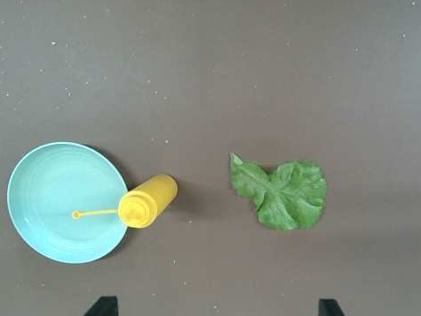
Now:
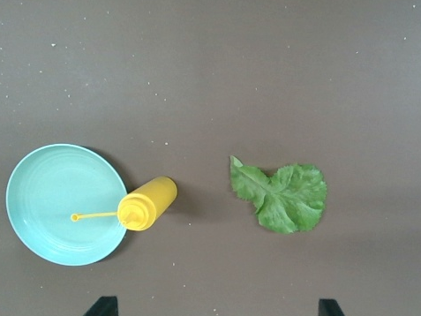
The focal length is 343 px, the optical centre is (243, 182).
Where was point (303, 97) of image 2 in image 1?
[302, 95]
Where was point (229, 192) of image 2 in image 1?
[230, 190]
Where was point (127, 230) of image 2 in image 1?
[128, 228]
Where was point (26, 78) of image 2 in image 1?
[26, 76]
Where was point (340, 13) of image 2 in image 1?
[339, 11]
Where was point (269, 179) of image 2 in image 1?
[269, 177]
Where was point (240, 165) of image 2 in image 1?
[240, 163]
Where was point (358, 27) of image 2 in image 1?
[358, 25]
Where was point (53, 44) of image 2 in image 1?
[53, 42]
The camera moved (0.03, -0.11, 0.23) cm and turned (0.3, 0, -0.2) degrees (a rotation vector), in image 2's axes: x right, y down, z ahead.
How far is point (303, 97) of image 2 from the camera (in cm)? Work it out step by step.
Same point in image 1: (302, 95)
Lens distortion: small
Without the rotation = (302, 95) rotated by (-0.3, 0, 0.2) degrees = (302, 97)
Disparity in x = 302 − 303 = -1 px, too small to triangulate
Depth ≈ 52.4 cm
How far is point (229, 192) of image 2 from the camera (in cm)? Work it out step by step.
Same point in image 1: (230, 190)
Lens distortion: small
Without the rotation = (230, 190) rotated by (-0.3, 0, 0.2) degrees = (230, 192)
Disparity in x = 230 − 229 = 1 px, too small to triangulate
Depth ≈ 55.3 cm
